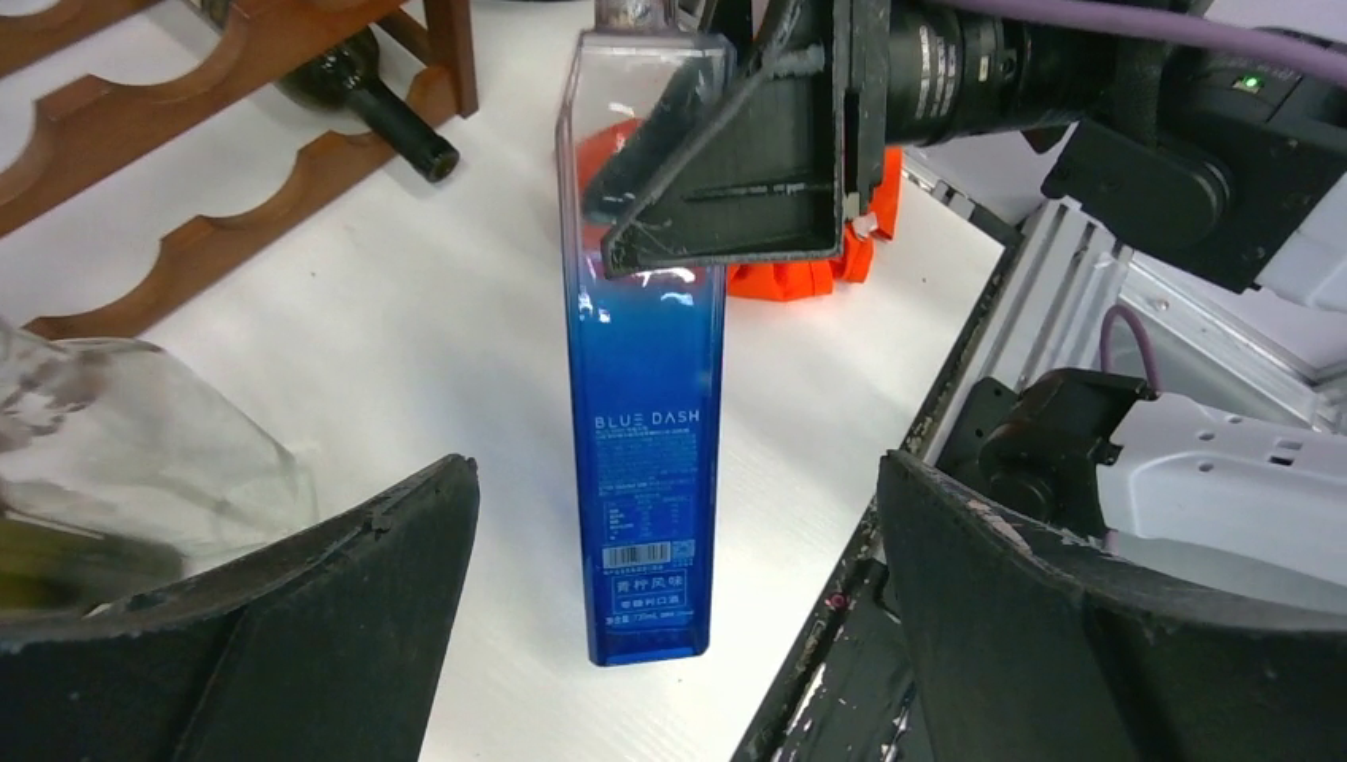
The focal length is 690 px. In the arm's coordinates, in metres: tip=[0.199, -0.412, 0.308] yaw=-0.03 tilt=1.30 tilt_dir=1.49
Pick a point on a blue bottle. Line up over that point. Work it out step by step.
Blue bottle: at (647, 316)
Where the gripper would land: (602, 580)
Offset right in the image ≈ 0.005 m
Offset up in the image ≈ 0.083 m
Image right, in the arm's axes = (cos(yaw), sin(yaw)) = (cos(-0.03), sin(-0.03)) = (1.000, -0.030)
Image up, in the arm's axes = (-sin(yaw), cos(yaw)) = (0.030, 1.000)
Move = offset right * image right + offset up * image up = 0.005 * (1.000, -0.030) + 0.083 * (0.030, 1.000) = (0.007, 0.083) m
Goal = tip + move = (0.199, -0.412) + (0.007, 0.083) = (0.206, -0.329) m
Length of the move = sqrt(0.007^2 + 0.083^2) = 0.083 m
Lined up before the move (within 0.02 m)? 0.083 >= 0.02, so no
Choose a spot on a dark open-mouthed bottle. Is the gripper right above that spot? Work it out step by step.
Dark open-mouthed bottle: at (334, 83)
Where the gripper would land: (602, 580)
Offset right in the image ≈ -0.187 m
Offset up in the image ≈ 0.321 m
Image right, in the arm's axes = (cos(yaw), sin(yaw)) = (cos(-0.03), sin(-0.03)) = (1.000, -0.030)
Image up, in the arm's axes = (-sin(yaw), cos(yaw)) = (0.030, 1.000)
Move = offset right * image right + offset up * image up = -0.187 * (1.000, -0.030) + 0.321 * (0.030, 1.000) = (-0.177, 0.327) m
Goal = tip + move = (0.199, -0.412) + (-0.177, 0.327) = (0.022, -0.085) m
Length of the move = sqrt((-0.177)^2 + 0.327^2) = 0.372 m
Lined up (within 0.02 m)? 0.372 >= 0.02, so no
